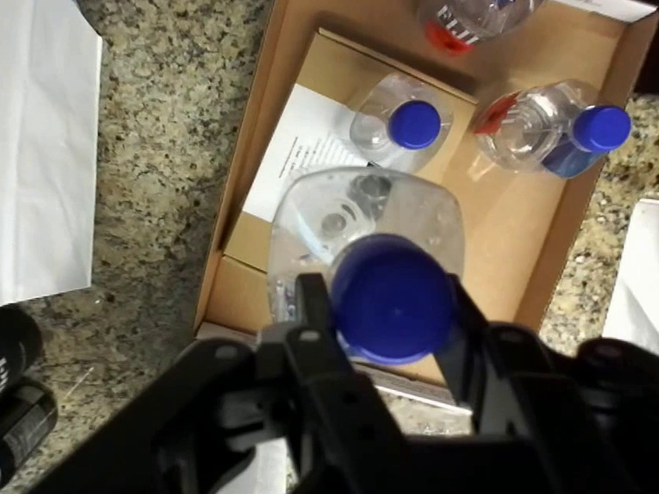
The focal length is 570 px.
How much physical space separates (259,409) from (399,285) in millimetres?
52

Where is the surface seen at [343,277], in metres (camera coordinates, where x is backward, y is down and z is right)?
(-0.154, 0.008, 0.004)

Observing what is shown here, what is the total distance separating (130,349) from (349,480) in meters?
0.569

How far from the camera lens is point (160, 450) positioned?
0.091 metres

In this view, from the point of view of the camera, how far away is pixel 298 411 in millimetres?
111

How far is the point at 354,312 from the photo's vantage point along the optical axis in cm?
14.9

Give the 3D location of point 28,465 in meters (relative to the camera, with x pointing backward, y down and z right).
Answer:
(-0.617, 0.250, -0.343)

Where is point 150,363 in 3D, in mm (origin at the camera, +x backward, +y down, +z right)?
(-602, 127, -195)

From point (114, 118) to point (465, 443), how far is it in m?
0.537

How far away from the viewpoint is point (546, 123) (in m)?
0.469

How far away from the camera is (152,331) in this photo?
59.6cm

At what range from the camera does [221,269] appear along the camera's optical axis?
22.85 inches

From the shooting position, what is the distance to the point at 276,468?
58.6 centimetres

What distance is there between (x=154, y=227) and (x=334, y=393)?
1.675ft

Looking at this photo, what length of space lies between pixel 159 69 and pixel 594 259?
0.477 m

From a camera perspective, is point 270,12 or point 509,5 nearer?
point 509,5

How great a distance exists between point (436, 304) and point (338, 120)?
41.4 centimetres

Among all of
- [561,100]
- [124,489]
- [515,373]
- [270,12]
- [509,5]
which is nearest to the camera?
[124,489]

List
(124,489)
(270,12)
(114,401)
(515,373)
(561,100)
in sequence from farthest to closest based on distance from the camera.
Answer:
(114,401) > (270,12) > (561,100) > (515,373) > (124,489)

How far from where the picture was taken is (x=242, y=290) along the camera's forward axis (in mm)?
587

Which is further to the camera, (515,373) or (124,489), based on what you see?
(515,373)

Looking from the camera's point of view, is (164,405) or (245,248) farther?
(245,248)

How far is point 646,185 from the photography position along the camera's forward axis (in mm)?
600
